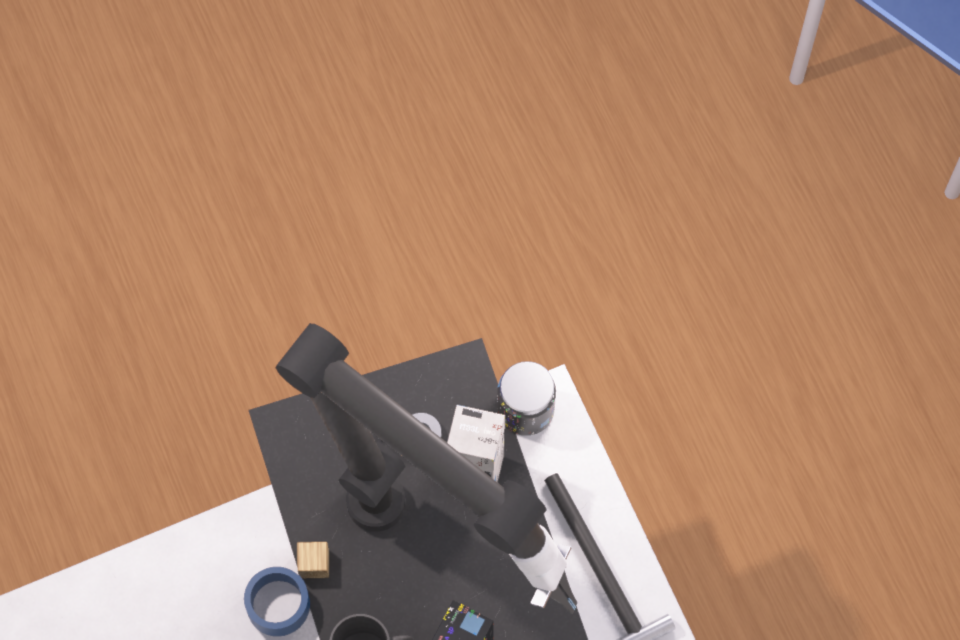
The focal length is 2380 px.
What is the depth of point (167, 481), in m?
4.385
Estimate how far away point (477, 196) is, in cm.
459.3
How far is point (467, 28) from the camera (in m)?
4.726
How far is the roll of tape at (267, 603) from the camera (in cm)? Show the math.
Actual size ~ 9.5 cm
Edges: (246, 611), (307, 591)
Apparent size = sqrt((307 - 246)**2 + (611 - 591)**2) = 64 px
Depth = focal length * actual size / apparent size = 2380 * 9.5 / 64 = 353.3 cm
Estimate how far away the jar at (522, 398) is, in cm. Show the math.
Actual size ~ 8.8 cm
Edges: (497, 398), (555, 398)
Apparent size = 555 - 497 = 58 px
Depth = focal length * actual size / apparent size = 2380 * 8.8 / 58 = 361.1 cm
